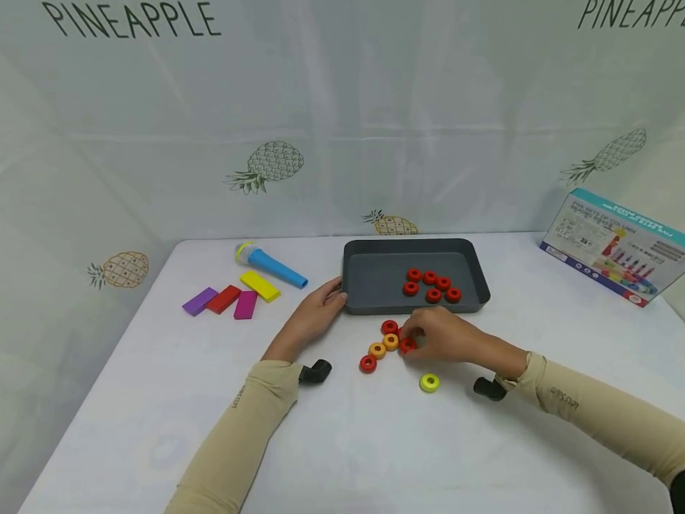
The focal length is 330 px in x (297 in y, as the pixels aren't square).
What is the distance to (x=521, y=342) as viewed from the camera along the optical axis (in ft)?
1.754

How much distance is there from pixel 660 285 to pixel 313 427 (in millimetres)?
622

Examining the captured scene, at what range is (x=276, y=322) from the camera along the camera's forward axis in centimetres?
60.7

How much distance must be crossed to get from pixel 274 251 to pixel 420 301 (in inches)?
14.32

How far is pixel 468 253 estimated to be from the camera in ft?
2.121

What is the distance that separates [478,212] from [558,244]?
7.16 inches

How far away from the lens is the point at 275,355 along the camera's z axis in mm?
484

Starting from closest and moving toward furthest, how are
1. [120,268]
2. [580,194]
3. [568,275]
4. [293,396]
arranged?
[293,396], [580,194], [568,275], [120,268]

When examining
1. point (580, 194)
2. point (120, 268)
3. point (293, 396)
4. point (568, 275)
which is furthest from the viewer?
point (120, 268)

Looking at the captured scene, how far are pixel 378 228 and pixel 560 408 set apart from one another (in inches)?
19.43

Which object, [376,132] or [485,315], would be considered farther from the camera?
[485,315]

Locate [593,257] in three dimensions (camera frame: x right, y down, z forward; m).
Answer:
(0.486, 0.000, 0.583)

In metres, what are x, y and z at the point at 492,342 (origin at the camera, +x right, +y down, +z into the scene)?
(0.196, 0.124, 0.407)

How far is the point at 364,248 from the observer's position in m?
0.696

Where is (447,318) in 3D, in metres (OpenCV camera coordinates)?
(0.149, 0.096, 0.448)

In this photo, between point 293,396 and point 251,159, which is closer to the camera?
point 293,396

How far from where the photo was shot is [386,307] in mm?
605

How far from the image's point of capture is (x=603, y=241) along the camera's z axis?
54.7 cm

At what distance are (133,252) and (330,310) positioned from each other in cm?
47.5

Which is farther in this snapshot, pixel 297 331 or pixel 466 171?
pixel 466 171

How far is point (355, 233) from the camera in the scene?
2.434 ft

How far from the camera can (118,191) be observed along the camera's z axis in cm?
64.4

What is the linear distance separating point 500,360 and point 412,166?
376 millimetres
